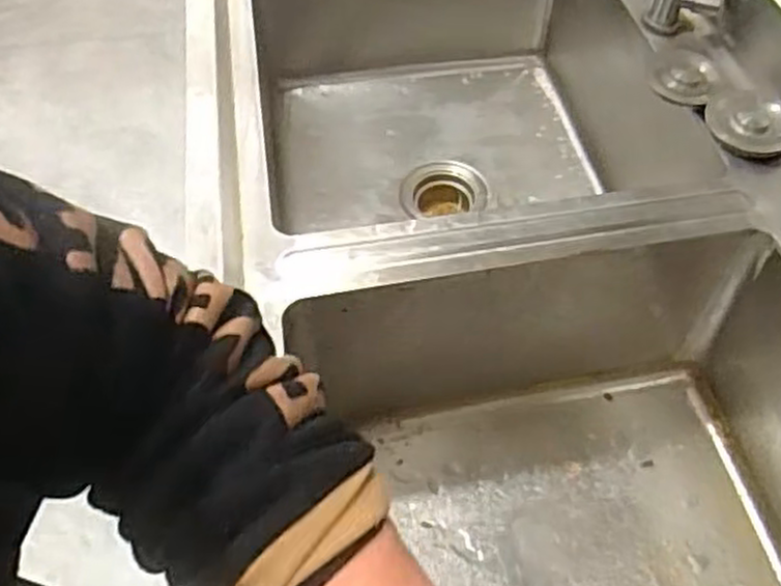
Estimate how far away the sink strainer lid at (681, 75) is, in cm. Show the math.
Edges: (650, 79), (719, 79)
Physical size ≈ 7.0 cm
Apparent size = 719 - 650 = 69 px
Focal length ≈ 770 px
Depth = focal length × physical size / apparent size = 770 × 7.0 / 69 = 78.1 cm
